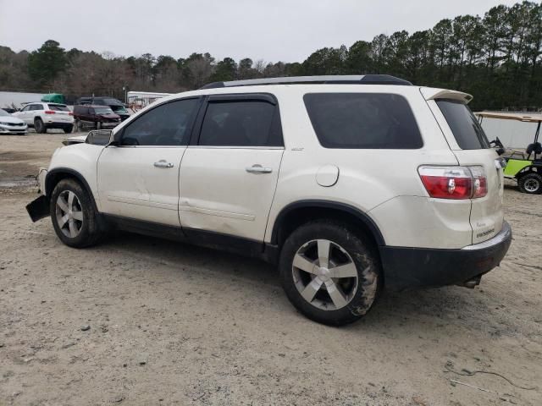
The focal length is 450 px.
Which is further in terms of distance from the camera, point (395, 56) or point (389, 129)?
point (395, 56)

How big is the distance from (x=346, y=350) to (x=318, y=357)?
0.23m

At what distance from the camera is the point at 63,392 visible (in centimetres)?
255

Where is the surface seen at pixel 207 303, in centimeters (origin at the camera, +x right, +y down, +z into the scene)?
(-54, 85, 376)

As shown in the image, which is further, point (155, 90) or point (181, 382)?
point (155, 90)

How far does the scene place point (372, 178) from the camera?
3047 millimetres

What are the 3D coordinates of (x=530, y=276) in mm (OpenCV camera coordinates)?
(2791, 788, 4789)

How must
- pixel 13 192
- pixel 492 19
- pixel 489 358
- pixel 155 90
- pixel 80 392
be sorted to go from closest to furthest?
pixel 80 392, pixel 489 358, pixel 13 192, pixel 492 19, pixel 155 90

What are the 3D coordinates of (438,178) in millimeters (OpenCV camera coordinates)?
(1078, -161, 2871)

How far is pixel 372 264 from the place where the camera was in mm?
3127

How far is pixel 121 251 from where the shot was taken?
197 inches

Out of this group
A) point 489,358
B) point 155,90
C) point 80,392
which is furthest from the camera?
point 155,90

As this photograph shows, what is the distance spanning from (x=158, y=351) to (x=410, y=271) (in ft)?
5.82

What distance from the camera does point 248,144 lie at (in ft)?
12.1

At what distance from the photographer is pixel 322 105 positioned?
136 inches

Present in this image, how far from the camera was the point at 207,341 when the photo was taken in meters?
3.14

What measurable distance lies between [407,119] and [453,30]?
5943cm

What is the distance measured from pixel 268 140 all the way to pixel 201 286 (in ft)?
4.96

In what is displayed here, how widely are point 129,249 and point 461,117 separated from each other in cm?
371

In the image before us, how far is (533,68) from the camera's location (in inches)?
1833

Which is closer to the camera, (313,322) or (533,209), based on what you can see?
(313,322)

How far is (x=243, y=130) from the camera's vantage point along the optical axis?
377 cm

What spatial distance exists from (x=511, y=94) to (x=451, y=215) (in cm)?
4831
